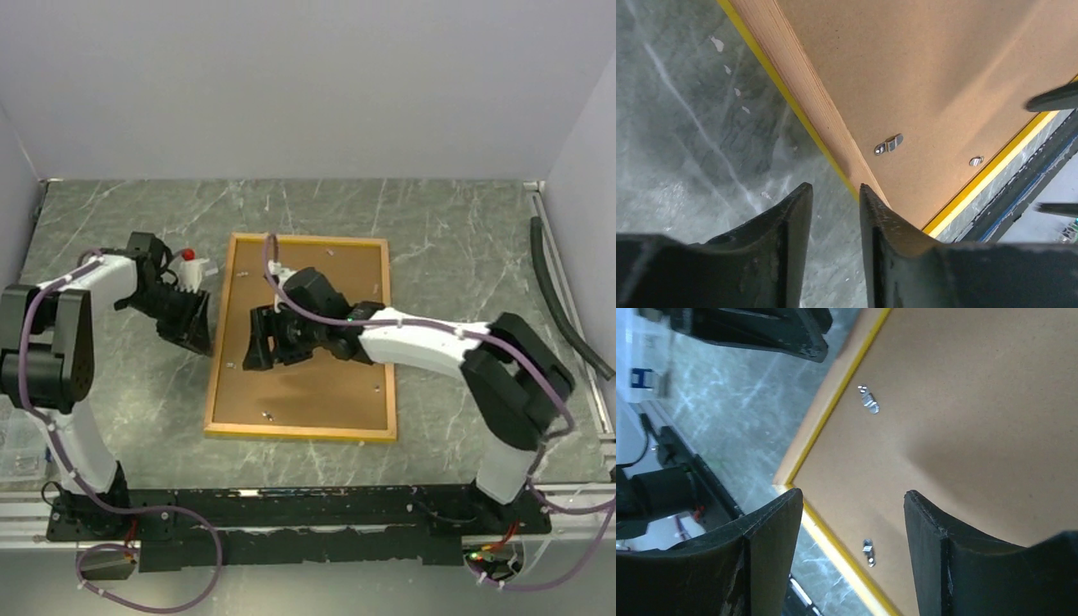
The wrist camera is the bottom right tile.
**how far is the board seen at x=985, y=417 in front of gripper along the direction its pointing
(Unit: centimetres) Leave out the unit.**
4

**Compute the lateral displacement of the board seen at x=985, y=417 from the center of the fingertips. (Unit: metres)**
0.08 to the right

